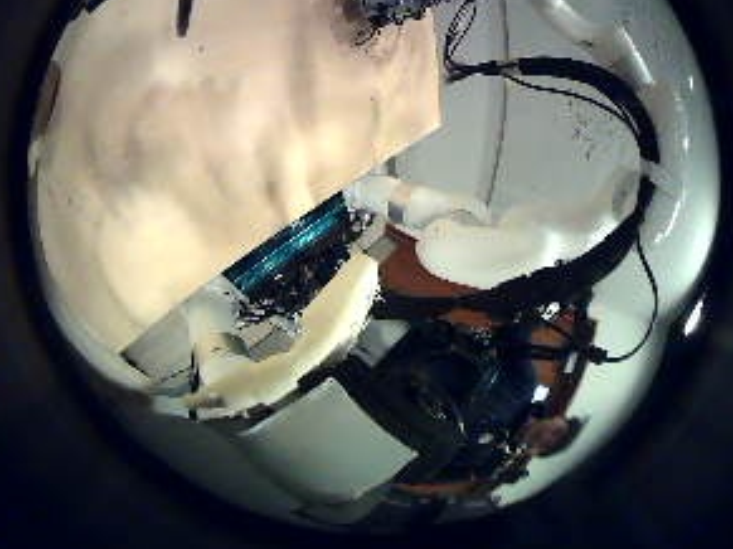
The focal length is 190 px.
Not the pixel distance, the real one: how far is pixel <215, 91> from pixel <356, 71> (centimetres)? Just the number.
24.8

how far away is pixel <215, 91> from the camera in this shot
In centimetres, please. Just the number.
11.6

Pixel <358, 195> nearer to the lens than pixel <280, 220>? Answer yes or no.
No.

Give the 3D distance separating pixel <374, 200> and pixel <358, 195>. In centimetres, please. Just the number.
4.8

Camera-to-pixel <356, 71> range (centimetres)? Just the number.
20.3

